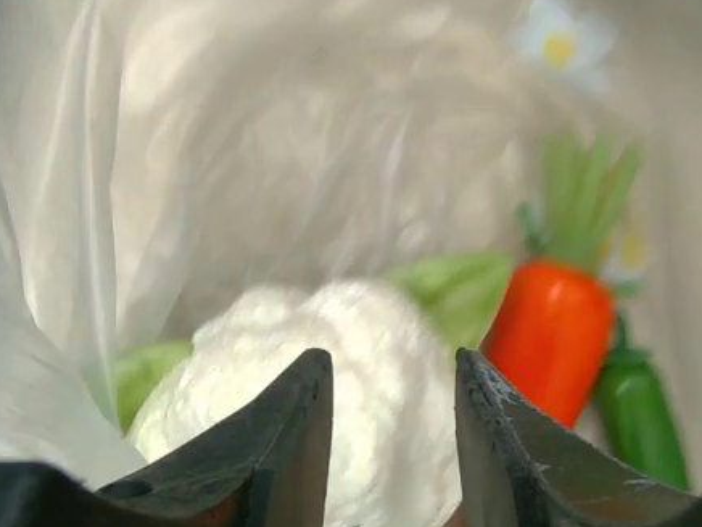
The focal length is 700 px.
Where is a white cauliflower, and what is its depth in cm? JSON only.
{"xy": [367, 350], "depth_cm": 21.6}
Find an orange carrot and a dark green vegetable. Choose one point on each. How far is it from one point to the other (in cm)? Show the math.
Orange carrot: pixel (553, 326), depth ≈ 25.6 cm
Dark green vegetable: pixel (638, 414), depth ≈ 26.8 cm
Gap in the image plane ≈ 5.0 cm
Depth gap = 26.8 - 25.6 = 1.2 cm
Straight-line distance = √(gap in the image plane² + depth gap²) = √(5.0² + 1.2²) = 5.1 cm
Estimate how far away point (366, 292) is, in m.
0.23
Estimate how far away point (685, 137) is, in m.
0.30
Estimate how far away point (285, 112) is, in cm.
28.5
